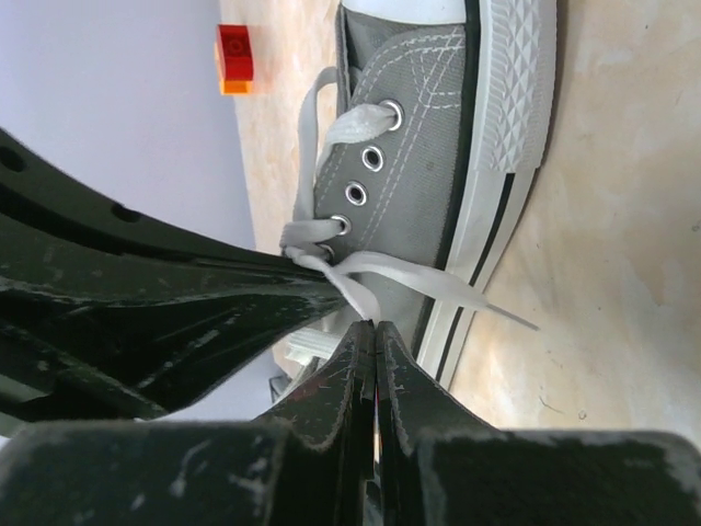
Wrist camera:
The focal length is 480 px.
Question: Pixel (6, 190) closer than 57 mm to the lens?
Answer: Nope.

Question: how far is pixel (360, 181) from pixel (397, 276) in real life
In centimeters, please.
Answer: 3.5 cm.

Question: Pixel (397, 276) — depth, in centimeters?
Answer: 16.3 cm.

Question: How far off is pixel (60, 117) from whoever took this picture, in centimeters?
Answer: 70.5 cm.

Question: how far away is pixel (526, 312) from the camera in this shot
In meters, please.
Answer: 0.161 m.

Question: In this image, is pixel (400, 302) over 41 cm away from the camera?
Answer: Nope.

